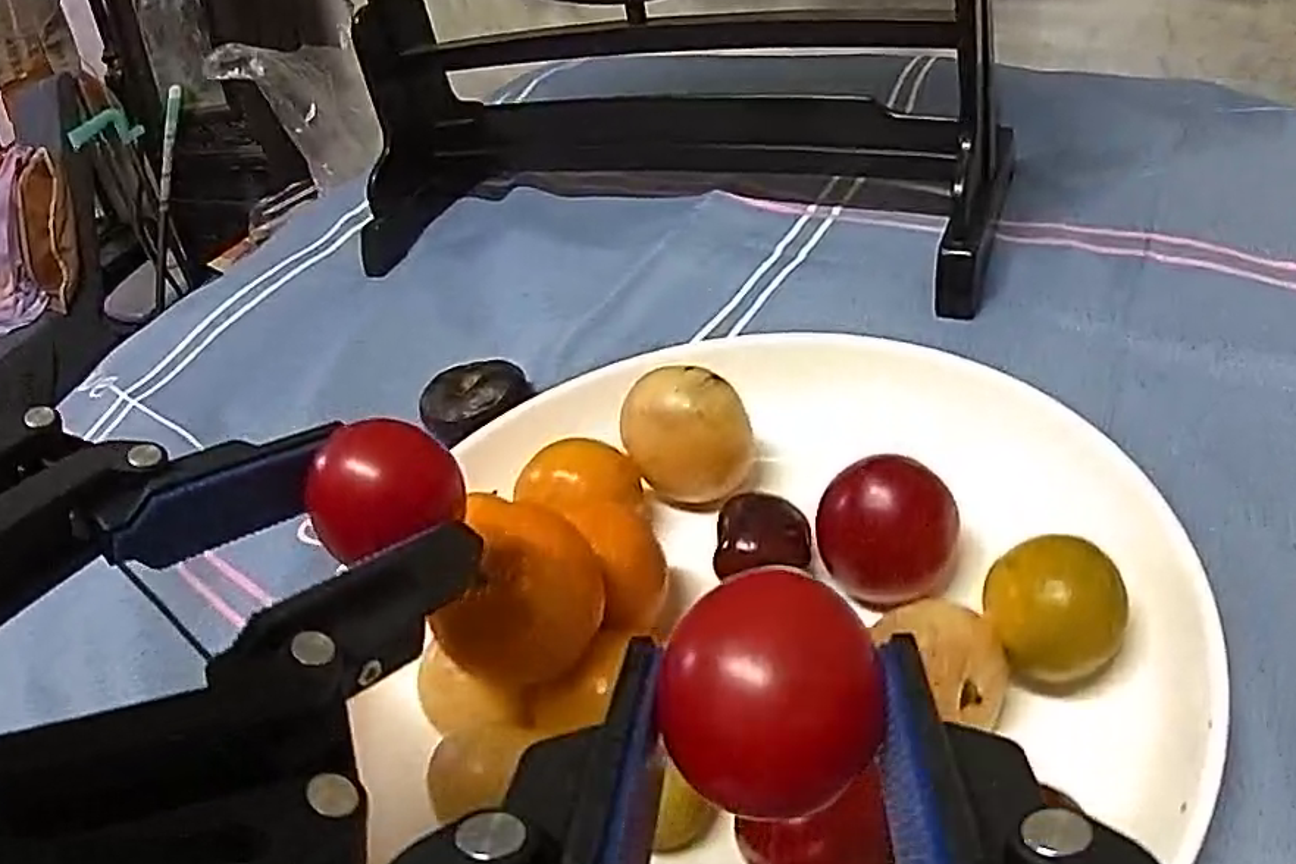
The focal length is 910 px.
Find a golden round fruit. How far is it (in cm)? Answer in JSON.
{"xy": [686, 434], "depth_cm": 27.6}
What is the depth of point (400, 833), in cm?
21.0
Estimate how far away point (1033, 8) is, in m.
0.93
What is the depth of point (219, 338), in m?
0.44
